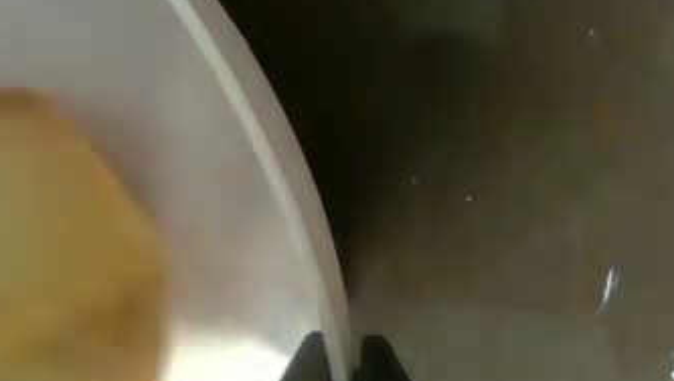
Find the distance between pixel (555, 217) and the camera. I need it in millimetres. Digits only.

102

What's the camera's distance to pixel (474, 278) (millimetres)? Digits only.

111

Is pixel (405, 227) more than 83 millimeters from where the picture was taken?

Yes

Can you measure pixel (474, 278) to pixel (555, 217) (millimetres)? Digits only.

17

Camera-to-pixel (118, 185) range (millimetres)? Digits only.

107

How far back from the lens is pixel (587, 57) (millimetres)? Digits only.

91

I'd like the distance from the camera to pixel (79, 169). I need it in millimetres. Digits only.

105

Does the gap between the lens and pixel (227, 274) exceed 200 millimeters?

No

